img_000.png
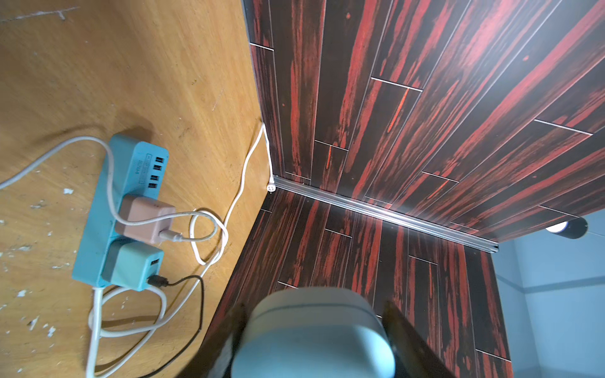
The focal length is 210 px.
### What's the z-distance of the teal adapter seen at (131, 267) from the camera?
~22.3 centimetres

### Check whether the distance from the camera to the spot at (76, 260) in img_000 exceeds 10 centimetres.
yes

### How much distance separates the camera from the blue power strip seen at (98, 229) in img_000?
~22.5 centimetres

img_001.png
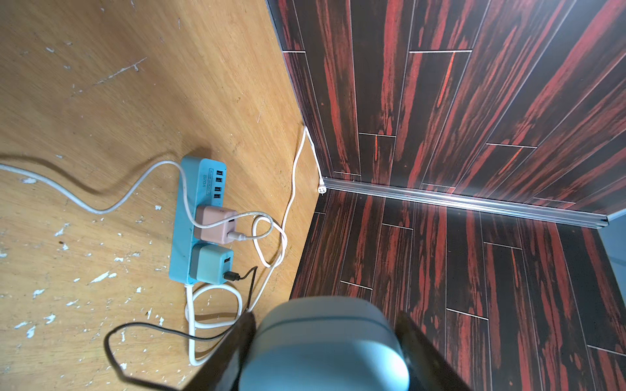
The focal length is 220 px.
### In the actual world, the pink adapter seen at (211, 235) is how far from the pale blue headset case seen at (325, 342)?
~24.4 centimetres

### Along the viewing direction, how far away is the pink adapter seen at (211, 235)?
~27.2 centimetres

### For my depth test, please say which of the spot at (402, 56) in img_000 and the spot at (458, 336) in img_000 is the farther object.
the spot at (458, 336) in img_000

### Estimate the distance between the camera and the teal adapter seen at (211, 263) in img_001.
~27.3 centimetres

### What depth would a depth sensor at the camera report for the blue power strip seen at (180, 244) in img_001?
~28.3 centimetres

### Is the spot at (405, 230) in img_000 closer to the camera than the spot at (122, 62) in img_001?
no

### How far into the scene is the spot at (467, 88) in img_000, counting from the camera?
~41.2 centimetres

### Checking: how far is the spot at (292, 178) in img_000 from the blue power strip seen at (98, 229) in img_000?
~68.4 centimetres

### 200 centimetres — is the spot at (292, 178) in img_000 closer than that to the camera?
yes

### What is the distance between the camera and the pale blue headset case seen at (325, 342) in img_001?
~6.9 centimetres

